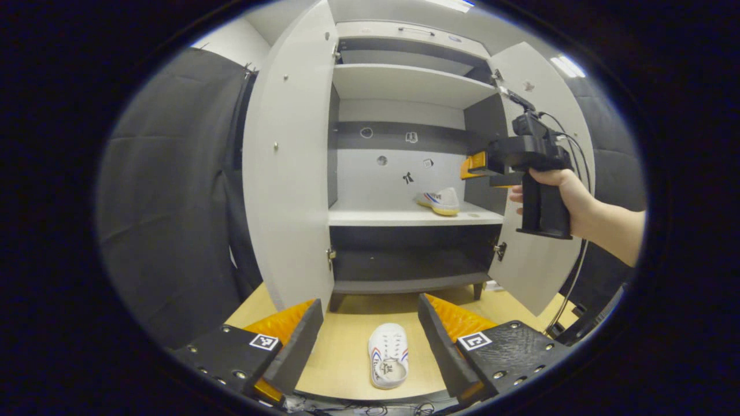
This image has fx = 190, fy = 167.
The pale wood-look floor located at x=347, y=346 is at a depth of 34.1 cm.
Measured from the camera, the farther of pixel x=356, y=292 and pixel x=228, y=244 is pixel x=228, y=244.
From where the picture was taken, pixel x=270, y=194 is about 17.7 cm away.
The camera sees pixel x=467, y=195 at a depth of 66.7 cm.
The distance between the lens and pixel x=266, y=199 is 16.9 cm.
Pixel x=430, y=158 appears at a camera distance of 66.7 cm.
